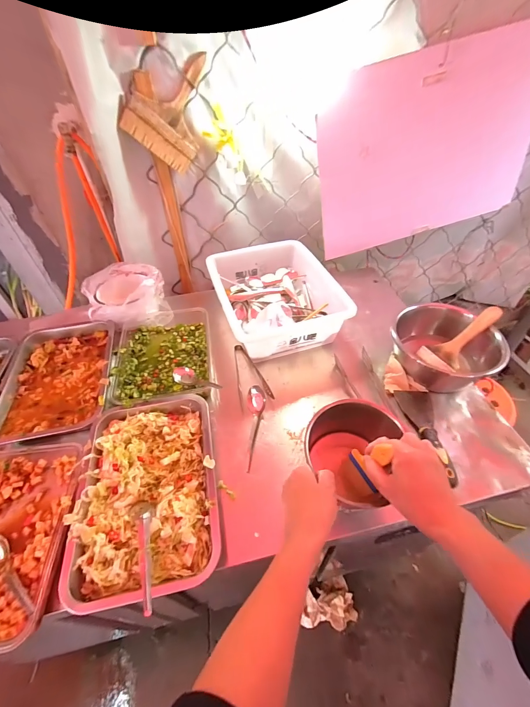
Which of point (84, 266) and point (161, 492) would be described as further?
point (84, 266)

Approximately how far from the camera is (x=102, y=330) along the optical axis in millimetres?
779

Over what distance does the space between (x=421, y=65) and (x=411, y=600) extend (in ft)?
4.951

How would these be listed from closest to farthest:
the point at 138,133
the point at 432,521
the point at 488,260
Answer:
the point at 432,521 < the point at 138,133 < the point at 488,260

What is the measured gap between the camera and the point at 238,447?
1.957ft

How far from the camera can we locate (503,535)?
1.119 m

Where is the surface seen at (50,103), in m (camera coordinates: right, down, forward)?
(-0.875, -1.019, 1.282)

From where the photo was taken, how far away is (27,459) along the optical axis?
55.3 cm

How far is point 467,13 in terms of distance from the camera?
674mm

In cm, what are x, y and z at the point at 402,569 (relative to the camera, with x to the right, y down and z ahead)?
(47.9, 75.2, 109.2)

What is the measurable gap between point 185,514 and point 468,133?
110.5 centimetres

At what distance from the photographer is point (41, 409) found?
0.626 metres

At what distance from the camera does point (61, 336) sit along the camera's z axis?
78.5cm

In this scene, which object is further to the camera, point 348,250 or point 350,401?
point 348,250

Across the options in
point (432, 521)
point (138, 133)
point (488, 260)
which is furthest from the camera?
point (488, 260)

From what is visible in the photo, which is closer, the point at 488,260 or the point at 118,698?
the point at 118,698

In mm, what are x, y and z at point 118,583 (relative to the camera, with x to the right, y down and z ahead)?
(-199, 312, 426)

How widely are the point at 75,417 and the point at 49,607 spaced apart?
297 mm

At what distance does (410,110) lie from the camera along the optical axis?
759 millimetres

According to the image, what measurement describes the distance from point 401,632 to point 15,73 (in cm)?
240.4

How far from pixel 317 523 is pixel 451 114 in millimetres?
990

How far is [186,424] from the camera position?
1.989ft

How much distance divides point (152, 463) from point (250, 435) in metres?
0.182
